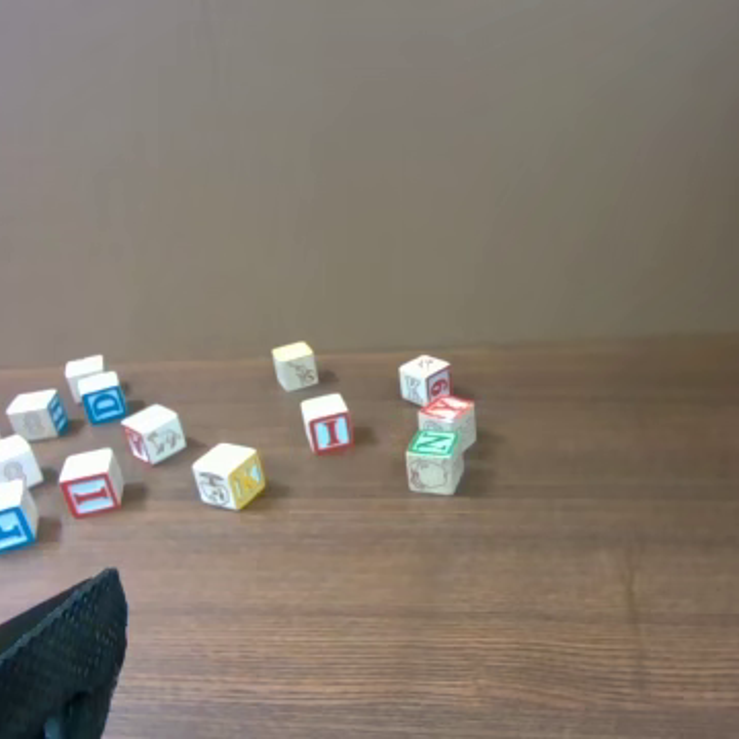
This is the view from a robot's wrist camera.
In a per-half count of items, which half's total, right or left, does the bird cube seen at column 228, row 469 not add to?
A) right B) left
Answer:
A)
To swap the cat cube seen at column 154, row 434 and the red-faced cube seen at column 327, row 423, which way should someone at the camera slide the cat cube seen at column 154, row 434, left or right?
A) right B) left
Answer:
A)
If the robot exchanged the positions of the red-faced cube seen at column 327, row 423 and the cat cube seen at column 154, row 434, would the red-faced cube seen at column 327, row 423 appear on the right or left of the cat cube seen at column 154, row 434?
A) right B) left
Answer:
B)
